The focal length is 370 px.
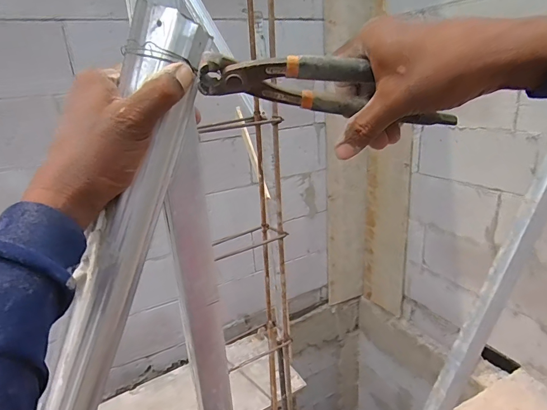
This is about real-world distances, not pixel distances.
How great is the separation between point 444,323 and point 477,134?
2.565ft

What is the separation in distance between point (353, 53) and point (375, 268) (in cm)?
155.8

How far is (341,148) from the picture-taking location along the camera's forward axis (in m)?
0.301

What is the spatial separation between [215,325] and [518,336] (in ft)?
4.131

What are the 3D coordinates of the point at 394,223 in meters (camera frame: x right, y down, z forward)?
(0.526, 0.081, 1.601)

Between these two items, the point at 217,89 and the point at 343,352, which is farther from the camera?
the point at 343,352

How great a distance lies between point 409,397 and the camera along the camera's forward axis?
1.706 m

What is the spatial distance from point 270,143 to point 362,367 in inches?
54.98

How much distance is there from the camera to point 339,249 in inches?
68.16

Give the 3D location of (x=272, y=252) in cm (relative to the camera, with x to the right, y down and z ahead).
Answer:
(-0.3, 14.2, 110.7)

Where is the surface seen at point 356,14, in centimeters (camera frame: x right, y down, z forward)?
(31.9, -73.3, 141.6)

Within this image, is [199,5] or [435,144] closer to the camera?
[199,5]

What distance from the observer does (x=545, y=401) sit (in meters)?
1.103

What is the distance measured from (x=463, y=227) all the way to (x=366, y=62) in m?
1.240

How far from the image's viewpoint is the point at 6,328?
0.190 metres

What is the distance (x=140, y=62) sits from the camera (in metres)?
0.281

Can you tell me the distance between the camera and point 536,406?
1.099 metres

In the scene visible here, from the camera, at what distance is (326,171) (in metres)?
1.559

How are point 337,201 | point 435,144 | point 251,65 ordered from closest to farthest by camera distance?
point 251,65 < point 435,144 < point 337,201

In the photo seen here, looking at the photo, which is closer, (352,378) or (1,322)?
(1,322)

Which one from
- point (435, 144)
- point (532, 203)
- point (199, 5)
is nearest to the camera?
point (532, 203)

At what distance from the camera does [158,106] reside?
25.5cm

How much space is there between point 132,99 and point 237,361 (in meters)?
1.119
